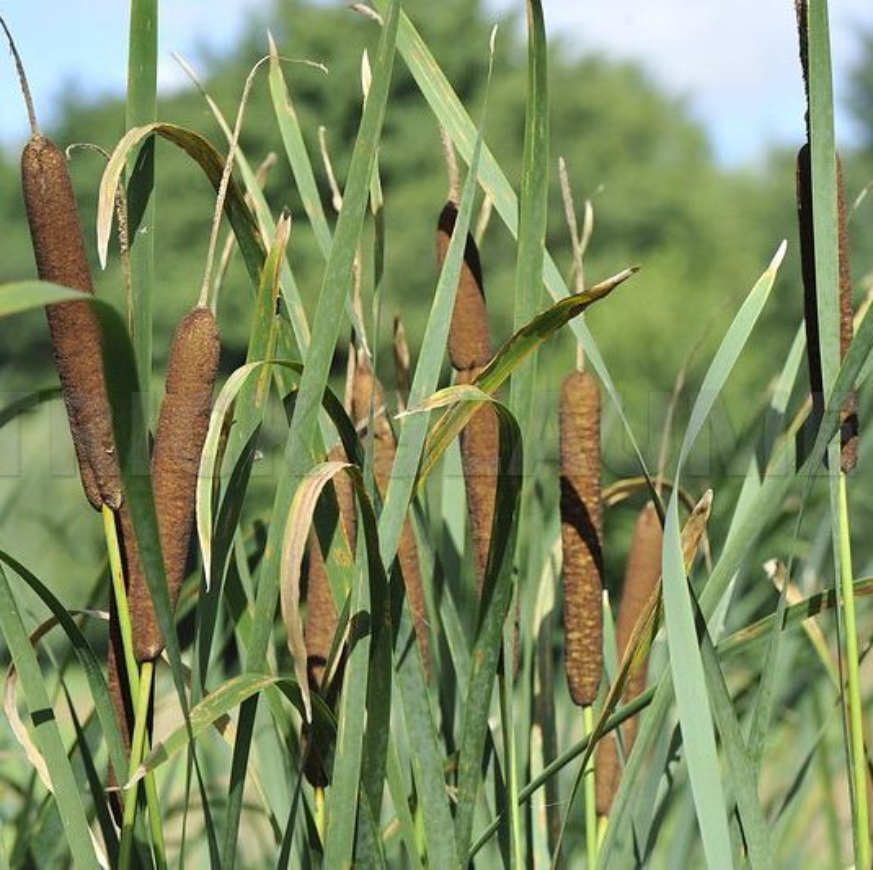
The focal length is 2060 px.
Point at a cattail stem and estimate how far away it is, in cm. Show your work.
Location: (589, 794)
Endpoints: (588, 704), (593, 867)
Span in pixels = √((593 - 588)² + (867 - 704)²) = 163 px
Actual span ≈ 8.6 cm
Depth = focal length · actual span / span in pixels = 2060 · 8.6 / 163 = 108.7 cm
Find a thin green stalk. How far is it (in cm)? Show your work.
Location: (852, 691)
Endpoints: (842, 475), (862, 864)
Span in pixels = √((862 - 842)² + (864 - 475)²) = 390 px
Actual span ≈ 17.7 cm
Depth = focal length · actual span / span in pixels = 2060 · 17.7 / 390 = 93.5 cm
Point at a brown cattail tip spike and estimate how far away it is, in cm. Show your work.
Location: (70, 315)
Endpoints: (38, 136), (113, 508)
Span in pixels = √((113 - 38)² + (508 - 136)²) = 379 px
Actual span ≈ 16.6 cm
Depth = focal length · actual span / span in pixels = 2060 · 16.6 / 379 = 90.2 cm
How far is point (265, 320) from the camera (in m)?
0.936
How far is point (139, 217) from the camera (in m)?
0.958
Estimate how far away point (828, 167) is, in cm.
93.5
